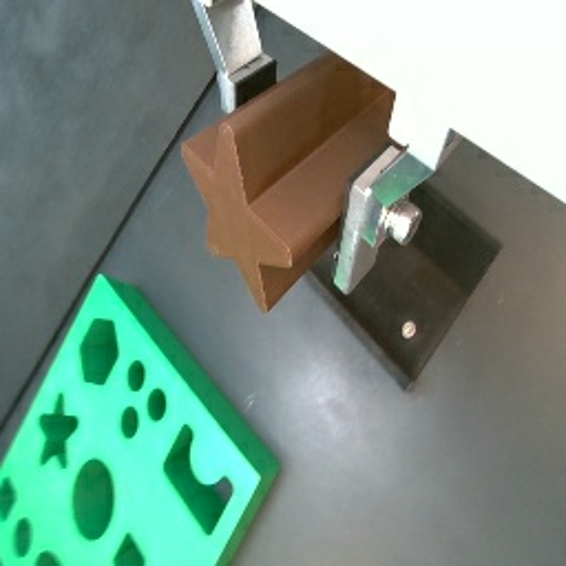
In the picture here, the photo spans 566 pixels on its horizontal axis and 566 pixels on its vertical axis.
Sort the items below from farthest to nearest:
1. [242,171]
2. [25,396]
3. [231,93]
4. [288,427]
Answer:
[25,396] → [288,427] → [231,93] → [242,171]

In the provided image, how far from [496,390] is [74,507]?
1.244ft

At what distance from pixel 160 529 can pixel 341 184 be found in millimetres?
273

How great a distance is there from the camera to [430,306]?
0.934 ft

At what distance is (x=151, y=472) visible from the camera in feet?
0.983

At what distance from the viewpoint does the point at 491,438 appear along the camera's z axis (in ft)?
0.855

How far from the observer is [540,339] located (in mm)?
260

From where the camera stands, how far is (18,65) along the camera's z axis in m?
0.350

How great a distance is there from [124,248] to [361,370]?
0.969 ft

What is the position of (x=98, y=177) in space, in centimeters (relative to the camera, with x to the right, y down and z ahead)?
(-20.5, -9.3, 39.6)

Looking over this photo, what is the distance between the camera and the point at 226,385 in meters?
0.343

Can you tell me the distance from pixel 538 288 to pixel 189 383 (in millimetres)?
292

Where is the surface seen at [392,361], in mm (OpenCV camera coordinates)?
(79, 39, 235)

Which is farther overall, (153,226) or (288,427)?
(153,226)

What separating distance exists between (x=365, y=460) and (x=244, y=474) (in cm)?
10.2

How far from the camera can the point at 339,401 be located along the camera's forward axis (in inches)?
11.98

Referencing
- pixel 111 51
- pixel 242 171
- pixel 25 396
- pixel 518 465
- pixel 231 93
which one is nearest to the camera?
pixel 242 171

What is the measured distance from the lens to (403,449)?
0.281 meters

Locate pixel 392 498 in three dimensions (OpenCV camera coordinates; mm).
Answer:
(94, 129, 278)

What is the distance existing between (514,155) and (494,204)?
260mm

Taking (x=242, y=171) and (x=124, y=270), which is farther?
(x=124, y=270)

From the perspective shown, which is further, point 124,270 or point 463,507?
point 124,270

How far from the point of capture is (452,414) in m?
0.272
